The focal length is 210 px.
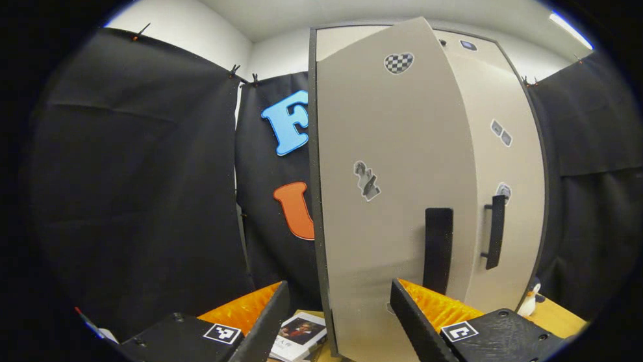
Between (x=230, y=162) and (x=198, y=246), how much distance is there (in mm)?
463

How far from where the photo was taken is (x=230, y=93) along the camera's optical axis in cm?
91.0

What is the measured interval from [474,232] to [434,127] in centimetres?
17.2

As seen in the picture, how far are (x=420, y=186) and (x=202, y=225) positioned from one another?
2.702ft

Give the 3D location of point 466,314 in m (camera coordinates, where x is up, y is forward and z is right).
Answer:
(-0.079, 0.067, 0.075)

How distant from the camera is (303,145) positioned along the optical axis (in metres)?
0.970

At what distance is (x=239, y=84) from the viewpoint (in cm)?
100.6

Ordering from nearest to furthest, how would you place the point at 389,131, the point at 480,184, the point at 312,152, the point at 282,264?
the point at 480,184 → the point at 389,131 → the point at 312,152 → the point at 282,264

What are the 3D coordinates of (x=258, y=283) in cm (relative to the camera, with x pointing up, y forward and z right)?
(-62.2, 97.2, -35.6)

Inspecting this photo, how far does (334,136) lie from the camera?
1.123ft

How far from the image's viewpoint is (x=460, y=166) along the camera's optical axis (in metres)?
0.226

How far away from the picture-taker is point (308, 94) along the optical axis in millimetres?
379

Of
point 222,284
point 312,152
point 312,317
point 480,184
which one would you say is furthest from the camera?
point 222,284

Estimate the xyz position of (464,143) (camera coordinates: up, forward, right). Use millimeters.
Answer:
(60, 223, 186)

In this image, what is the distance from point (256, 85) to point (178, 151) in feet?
2.039

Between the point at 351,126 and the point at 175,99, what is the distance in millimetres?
747

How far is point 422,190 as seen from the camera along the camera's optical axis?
256mm

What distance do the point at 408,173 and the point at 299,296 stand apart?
0.996 meters

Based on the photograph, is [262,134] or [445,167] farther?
[262,134]

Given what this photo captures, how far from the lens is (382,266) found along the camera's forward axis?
0.284 m

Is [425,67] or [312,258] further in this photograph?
[312,258]

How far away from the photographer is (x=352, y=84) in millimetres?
326

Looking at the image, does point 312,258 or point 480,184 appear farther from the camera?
point 312,258
